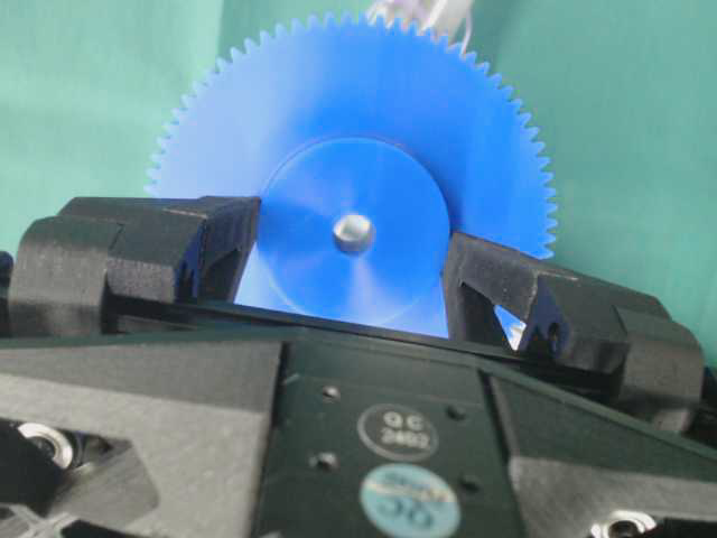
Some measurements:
1. How much extra depth does pixel (384,286) have over pixel (28,355)? Round it. Tell me briefly.
It's 9 centimetres deeper.
2. How far off is pixel (455,447) from pixel (612,65)? Round it. Tell me briefly.
25 centimetres or so.
3. How far does pixel (429,494) lie from the point of view of this shot? Round it. Tell me briefly.
Depth: 8 centimetres.
